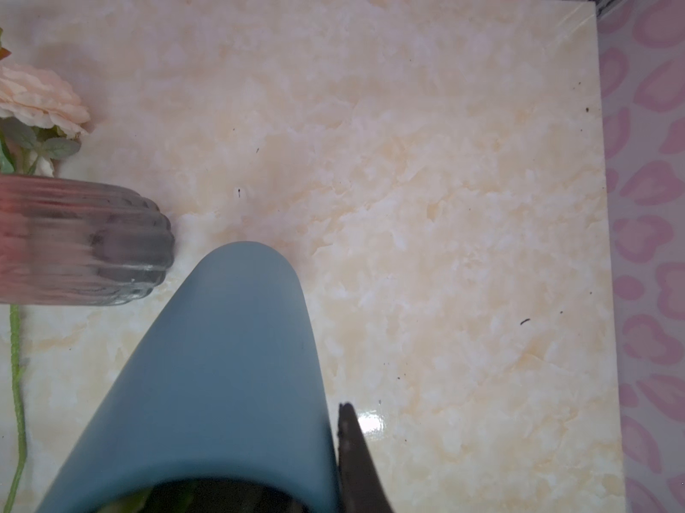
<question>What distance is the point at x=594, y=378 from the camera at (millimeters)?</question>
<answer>~392 mm.</answer>
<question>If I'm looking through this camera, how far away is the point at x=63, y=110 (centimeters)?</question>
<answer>~23.6 cm.</answer>
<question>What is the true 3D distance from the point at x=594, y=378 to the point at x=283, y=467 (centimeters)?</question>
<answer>~47.8 cm.</answer>
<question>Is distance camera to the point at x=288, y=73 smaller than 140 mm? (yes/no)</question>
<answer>No.</answer>
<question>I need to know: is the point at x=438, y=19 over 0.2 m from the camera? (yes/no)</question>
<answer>Yes.</answer>
